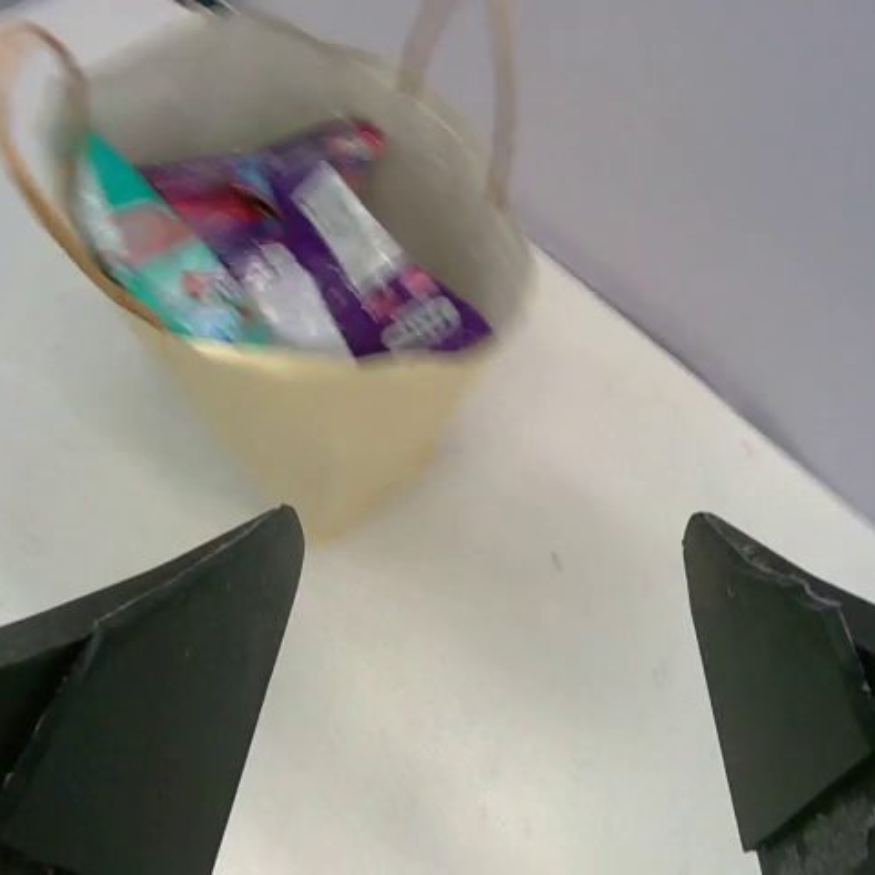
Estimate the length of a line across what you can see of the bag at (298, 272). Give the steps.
Real span ~ 20.3 cm
Edge pixels: (96, 283), (531, 260)
Apparent span = sqrt((531 - 96)**2 + (283 - 260)**2) = 436 px
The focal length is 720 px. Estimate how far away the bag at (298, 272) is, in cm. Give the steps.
Depth = focal length * real span / apparent span = 720 * 20.3 / 436 = 33.5 cm
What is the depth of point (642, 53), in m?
0.478
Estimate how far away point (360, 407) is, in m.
0.349
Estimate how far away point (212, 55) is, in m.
0.378
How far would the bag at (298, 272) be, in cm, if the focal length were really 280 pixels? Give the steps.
Depth = focal length * real span / apparent span = 280 * 20.3 / 436 = 13.0 cm
